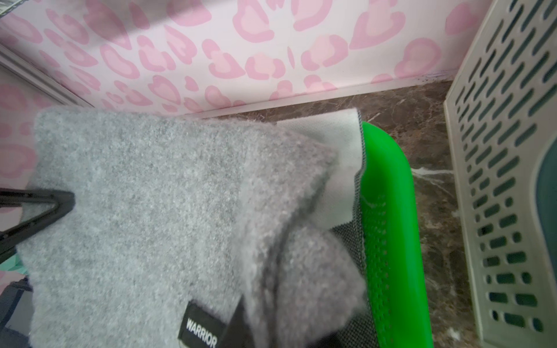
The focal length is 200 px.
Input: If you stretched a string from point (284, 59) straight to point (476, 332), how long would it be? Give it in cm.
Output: 39.4
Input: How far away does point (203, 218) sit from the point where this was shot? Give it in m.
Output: 0.141
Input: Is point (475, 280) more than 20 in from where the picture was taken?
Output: no
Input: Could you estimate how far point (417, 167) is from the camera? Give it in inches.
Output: 9.7
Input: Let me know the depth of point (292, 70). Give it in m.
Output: 0.353
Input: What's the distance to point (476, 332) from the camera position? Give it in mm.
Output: 172
